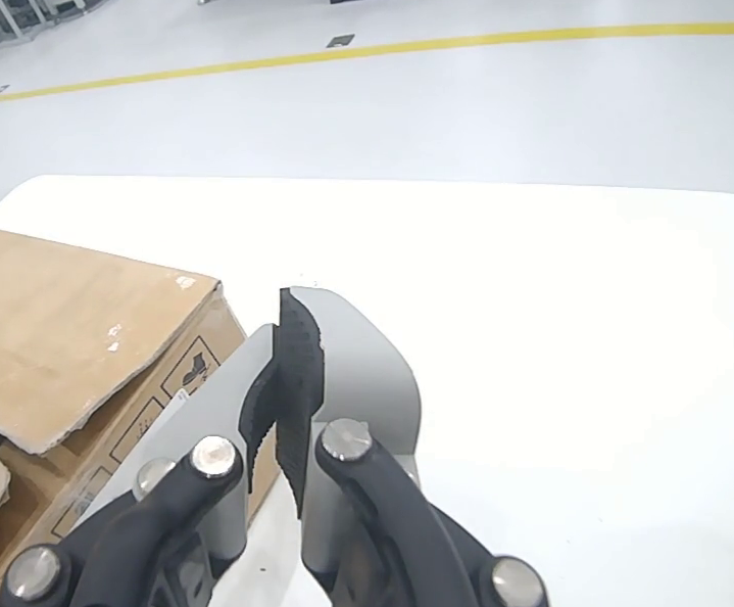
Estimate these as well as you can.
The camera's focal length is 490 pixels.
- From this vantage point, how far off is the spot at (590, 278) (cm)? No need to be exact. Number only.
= 41
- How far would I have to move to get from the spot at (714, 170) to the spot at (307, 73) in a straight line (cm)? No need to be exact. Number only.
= 162
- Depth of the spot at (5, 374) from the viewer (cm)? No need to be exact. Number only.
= 22
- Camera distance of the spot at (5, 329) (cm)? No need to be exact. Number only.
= 24
